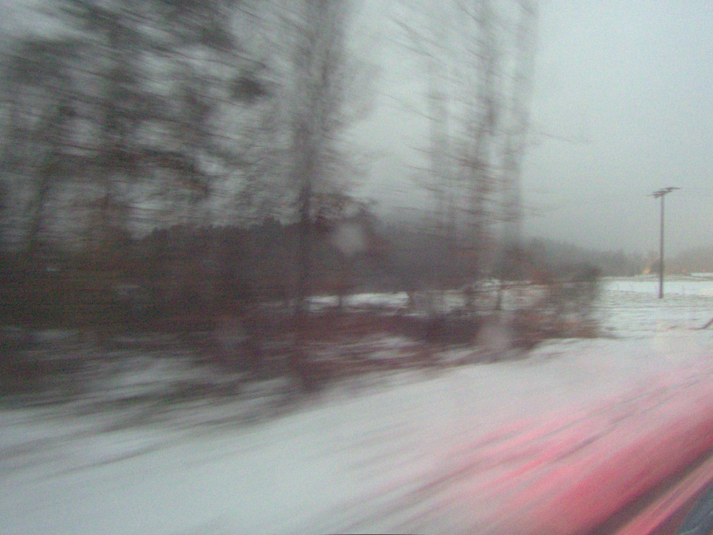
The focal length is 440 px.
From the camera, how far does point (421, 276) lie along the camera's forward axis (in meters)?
14.1

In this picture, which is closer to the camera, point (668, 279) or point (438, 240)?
point (438, 240)

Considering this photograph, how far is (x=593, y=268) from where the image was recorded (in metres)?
14.4

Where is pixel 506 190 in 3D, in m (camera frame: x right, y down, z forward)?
(3.43, -1.68, 9.91)

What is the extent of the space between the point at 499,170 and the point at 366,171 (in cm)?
730

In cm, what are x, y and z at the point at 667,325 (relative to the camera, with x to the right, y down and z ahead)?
(1307, 234, 1805)

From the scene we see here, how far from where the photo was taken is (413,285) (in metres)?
14.2

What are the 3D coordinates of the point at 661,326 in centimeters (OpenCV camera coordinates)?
(1258, 235, 1775)

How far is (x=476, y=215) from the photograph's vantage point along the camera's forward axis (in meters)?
12.2

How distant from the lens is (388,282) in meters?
14.4

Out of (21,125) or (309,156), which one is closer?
(309,156)

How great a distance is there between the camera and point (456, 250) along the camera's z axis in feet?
41.0

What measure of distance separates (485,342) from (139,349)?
9710 millimetres

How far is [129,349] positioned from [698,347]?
46.3ft

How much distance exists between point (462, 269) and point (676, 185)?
161ft

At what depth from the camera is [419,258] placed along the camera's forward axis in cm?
1424

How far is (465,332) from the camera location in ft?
38.3

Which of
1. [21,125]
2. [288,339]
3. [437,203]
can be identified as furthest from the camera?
[437,203]

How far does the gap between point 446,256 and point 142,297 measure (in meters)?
7.08

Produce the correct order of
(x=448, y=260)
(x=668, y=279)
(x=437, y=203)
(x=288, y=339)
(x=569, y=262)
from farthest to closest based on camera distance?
(x=668, y=279), (x=569, y=262), (x=437, y=203), (x=448, y=260), (x=288, y=339)

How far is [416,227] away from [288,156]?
7.20 metres

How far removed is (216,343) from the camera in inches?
407

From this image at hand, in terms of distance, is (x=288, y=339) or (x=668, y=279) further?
(x=668, y=279)
